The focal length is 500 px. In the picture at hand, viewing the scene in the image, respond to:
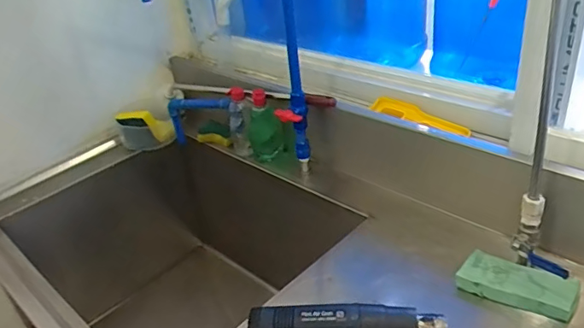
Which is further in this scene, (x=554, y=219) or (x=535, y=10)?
(x=554, y=219)

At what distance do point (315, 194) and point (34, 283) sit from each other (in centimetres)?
55.0

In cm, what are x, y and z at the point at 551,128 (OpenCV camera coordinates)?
(38.9, -5.3, 75.4)

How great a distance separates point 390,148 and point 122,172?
59.7 cm

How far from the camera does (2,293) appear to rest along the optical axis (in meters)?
1.05

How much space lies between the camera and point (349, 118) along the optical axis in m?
0.97

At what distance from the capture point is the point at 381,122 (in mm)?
908

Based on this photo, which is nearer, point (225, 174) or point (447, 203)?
point (447, 203)

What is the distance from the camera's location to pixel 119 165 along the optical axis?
3.736 feet

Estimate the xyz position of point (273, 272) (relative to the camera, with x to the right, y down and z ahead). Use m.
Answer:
(-0.040, 0.236, 1.099)

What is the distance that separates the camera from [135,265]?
1.26 metres

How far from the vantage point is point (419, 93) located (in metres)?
0.96

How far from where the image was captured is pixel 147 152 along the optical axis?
3.839 feet

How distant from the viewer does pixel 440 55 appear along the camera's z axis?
1.05 metres

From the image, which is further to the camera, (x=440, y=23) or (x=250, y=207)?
(x=250, y=207)

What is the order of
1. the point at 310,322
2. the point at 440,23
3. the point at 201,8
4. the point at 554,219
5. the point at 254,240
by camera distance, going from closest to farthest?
the point at 310,322
the point at 554,219
the point at 440,23
the point at 254,240
the point at 201,8

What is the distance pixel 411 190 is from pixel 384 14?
0.46 m

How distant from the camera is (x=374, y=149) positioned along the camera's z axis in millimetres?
950

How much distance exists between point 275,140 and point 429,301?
20.07 inches

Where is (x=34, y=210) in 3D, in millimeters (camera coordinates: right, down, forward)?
(-517, 93, 1008)

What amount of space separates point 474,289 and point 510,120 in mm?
274

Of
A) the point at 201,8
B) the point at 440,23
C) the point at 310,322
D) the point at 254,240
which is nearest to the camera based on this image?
the point at 310,322

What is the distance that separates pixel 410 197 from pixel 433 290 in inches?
7.11
